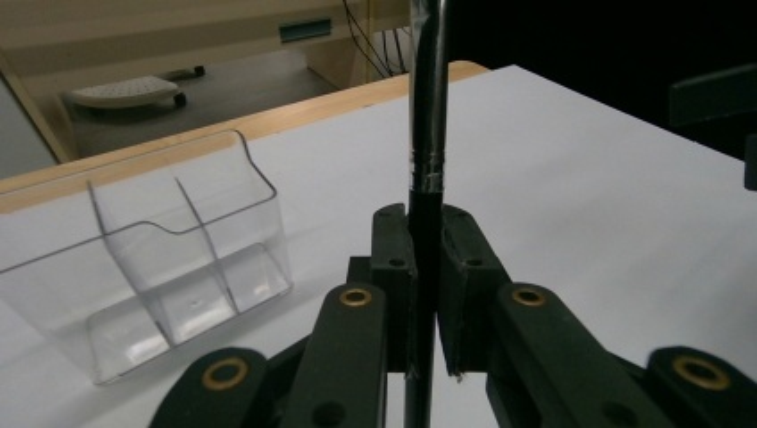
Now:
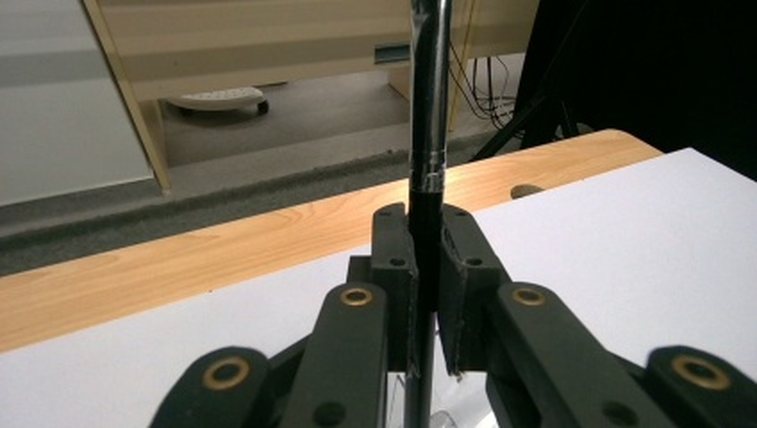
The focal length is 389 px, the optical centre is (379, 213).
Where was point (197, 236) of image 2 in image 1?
[69, 167]
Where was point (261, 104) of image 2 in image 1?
[177, 97]
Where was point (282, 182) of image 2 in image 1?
hidden
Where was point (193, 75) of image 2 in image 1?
[92, 67]
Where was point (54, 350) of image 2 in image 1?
out of view
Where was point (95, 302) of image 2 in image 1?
out of view
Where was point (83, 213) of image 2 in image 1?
out of view
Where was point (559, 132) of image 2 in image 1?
hidden
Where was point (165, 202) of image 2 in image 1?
hidden
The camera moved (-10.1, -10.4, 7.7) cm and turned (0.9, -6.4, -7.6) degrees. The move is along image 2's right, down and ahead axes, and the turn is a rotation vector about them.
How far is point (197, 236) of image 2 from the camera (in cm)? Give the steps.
In image 1: (69, 167)
Lens distortion: small
Corrected for the turn = (69, 167) rotated by (-0.9, 6.4, 7.6) degrees = (142, 142)
Parallax in y = 142 - 236 = -94 px
Pixels from centre = 142 - 213 = -71 px
Depth = (focal length · move down - pixels from centre · move ahead) / parallax = (389 · (-10.4) - (-71) · 7.7) / (-94) = (-4045.6 - (-546.7)) / (-94) = -3498.9 / (-94) = 37.2 cm
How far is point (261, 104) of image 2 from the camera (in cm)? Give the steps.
In image 1: (177, 97)
Lens distortion: small
Corrected for the turn = (177, 97) rotated by (-0.9, 6.4, 7.6) degrees = (246, 87)
Parallax in y = 87 - 104 = -17 px
Pixels from centre = 87 - 213 = -126 px
Depth = (focal length · move down - pixels from centre · move ahead) / parallax = (389 · (-10.4) - (-126) · 7.7) / (-17) = (-4045.6 - (-970.2)) / (-17) = -3075.4 / (-17) = 180.9 cm
